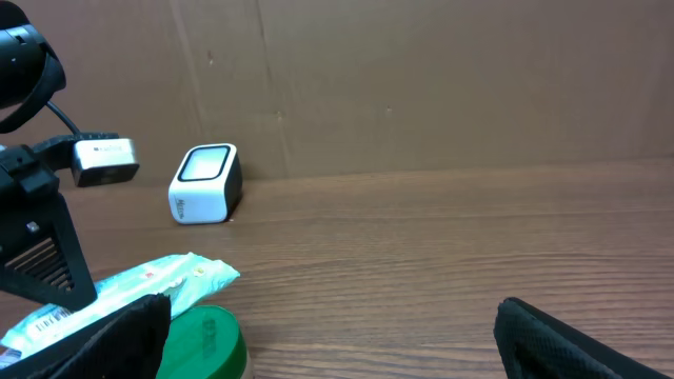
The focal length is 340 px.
- To find the green-lidded jar at (204, 347) in a copy of this photo flipped top-to-bottom, should you look on the left or right?
- Left.
- Is the green-lidded jar at (204, 347) in the direction the gripper goes when it moves right in the camera image?
- No.
